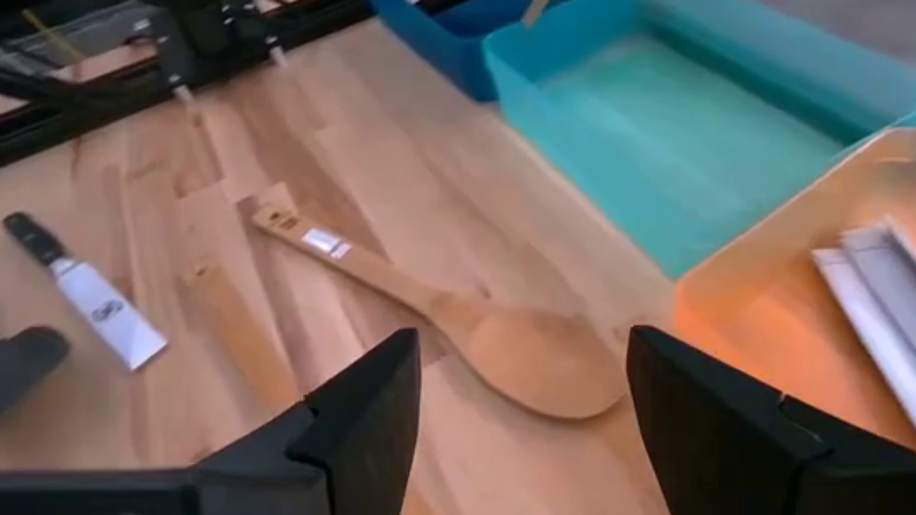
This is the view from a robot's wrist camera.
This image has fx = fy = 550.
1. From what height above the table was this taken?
11.1 inches.
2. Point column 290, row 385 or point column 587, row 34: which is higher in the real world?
Point column 587, row 34.
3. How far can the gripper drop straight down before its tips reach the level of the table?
7.4 inches.
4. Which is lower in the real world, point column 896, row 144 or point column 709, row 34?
Point column 709, row 34.
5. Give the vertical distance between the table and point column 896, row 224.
0.7 inches.
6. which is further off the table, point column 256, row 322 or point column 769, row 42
Point column 769, row 42.
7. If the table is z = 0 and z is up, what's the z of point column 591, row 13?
2.0 inches.
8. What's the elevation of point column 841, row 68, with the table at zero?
2.2 inches.
